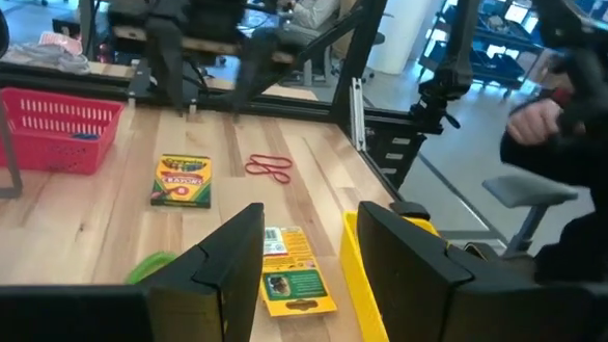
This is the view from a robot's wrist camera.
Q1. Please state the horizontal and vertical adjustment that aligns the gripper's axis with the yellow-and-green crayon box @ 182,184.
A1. The alignment correction needed for the yellow-and-green crayon box @ 182,184 in the gripper frame is 0.143 m left and 0.124 m down.

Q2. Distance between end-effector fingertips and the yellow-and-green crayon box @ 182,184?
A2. Around 0.354 m to the yellow-and-green crayon box @ 182,184.

